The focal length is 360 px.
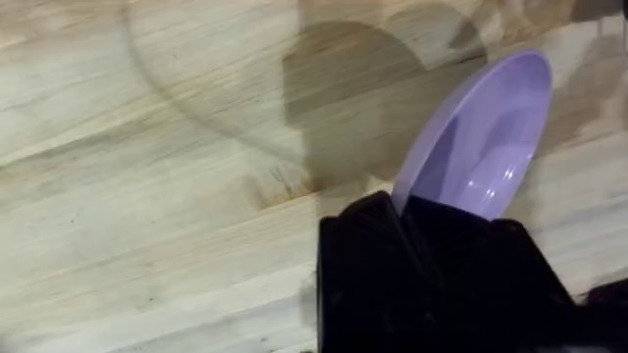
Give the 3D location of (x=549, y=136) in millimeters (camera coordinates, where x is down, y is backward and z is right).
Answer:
(-48, -396, 265)

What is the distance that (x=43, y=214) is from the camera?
38.4 cm

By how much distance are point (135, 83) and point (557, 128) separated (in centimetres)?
44.0

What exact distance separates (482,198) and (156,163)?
30.6 cm

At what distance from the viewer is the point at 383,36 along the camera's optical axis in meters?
0.33

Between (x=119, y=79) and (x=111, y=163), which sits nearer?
(x=119, y=79)

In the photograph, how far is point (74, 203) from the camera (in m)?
0.38

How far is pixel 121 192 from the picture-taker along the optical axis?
0.38m

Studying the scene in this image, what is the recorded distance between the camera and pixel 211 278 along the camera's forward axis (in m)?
0.44

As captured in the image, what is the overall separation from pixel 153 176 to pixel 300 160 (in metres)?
0.15

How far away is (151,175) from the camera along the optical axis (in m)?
0.38

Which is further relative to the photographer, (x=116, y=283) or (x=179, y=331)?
(x=179, y=331)

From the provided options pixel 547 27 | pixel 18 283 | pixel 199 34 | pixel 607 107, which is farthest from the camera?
pixel 18 283

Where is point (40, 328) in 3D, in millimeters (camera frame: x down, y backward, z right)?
(190, -455, -344)

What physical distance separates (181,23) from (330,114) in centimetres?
15.9

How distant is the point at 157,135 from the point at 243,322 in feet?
0.90

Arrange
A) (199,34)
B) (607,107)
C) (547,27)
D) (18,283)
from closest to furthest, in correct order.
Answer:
(199,34), (547,27), (607,107), (18,283)

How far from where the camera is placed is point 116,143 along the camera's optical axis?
356 millimetres

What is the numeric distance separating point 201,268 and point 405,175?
329mm

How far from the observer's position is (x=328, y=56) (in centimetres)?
33.7

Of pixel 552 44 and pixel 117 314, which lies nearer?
pixel 552 44

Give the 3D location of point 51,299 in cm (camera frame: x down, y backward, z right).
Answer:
(14.6, -43.6, -31.7)

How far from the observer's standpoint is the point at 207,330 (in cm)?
48.3
